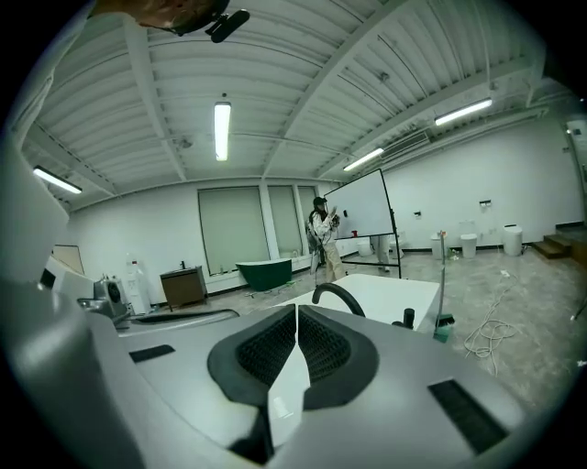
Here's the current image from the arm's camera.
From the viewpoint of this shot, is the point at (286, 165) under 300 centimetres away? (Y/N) N
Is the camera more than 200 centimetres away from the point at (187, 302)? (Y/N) Y
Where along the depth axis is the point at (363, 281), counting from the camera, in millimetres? 1183 millimetres
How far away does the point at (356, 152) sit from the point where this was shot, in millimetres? 3449 millimetres
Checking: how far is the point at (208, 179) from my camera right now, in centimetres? 366.9 centimetres
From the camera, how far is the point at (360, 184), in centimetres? 227.9 centimetres
